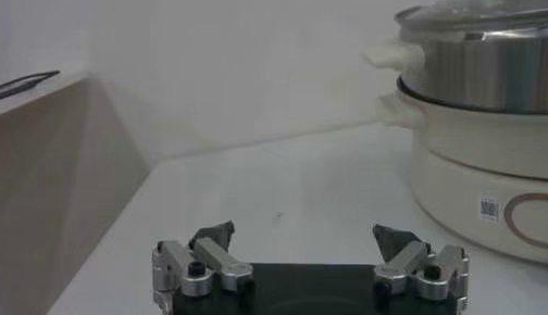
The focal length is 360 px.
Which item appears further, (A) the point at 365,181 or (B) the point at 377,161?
(B) the point at 377,161

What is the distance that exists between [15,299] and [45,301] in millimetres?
69

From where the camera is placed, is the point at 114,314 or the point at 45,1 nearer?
the point at 114,314

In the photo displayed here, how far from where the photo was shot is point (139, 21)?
63.1cm

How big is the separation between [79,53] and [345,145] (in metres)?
0.509

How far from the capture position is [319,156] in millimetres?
598

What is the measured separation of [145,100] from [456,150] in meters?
0.566

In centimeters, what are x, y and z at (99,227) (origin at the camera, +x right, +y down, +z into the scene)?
(-38.6, 15.4, 81.5)

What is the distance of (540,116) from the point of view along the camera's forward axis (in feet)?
0.801

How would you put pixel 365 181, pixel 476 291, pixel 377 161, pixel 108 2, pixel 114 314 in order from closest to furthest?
pixel 476 291, pixel 114 314, pixel 365 181, pixel 377 161, pixel 108 2

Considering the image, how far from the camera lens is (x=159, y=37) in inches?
25.27

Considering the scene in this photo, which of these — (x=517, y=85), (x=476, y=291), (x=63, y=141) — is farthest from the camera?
(x=63, y=141)

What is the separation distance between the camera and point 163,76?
26.42 inches

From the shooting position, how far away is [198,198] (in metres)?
0.554

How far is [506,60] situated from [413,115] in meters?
0.103

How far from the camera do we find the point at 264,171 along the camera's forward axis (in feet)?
1.944

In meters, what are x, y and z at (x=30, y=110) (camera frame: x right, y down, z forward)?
(-0.468, -0.092, 0.703)

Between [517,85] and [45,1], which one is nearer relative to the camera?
[517,85]

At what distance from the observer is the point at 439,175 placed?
35.1 cm

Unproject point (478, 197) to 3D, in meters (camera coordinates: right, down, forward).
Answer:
(0.185, 0.036, 0.314)

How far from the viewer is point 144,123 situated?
71.1 cm

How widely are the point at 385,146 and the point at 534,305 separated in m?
0.332

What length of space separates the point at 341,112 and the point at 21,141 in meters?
0.642
